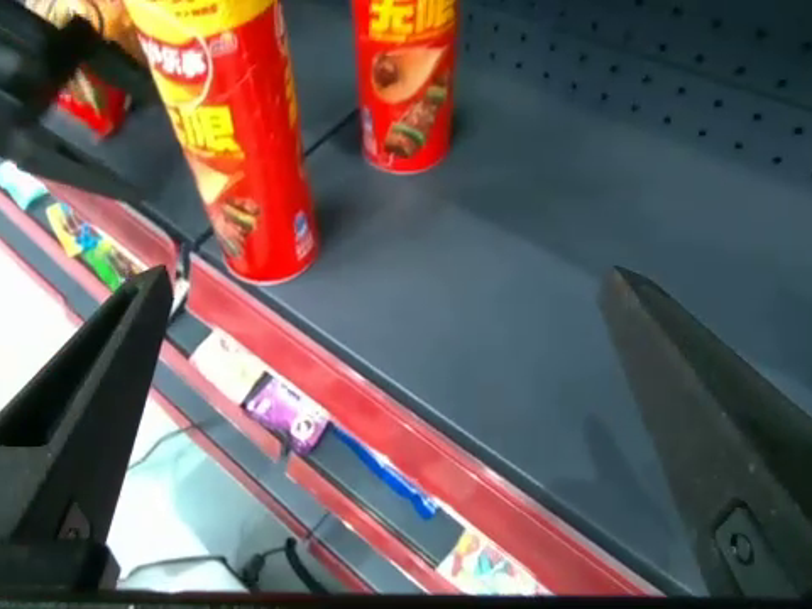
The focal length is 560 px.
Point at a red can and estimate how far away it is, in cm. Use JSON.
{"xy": [406, 27], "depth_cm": 31.5}
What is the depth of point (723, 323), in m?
0.319
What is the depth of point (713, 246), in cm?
35.0
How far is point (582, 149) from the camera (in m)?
0.409
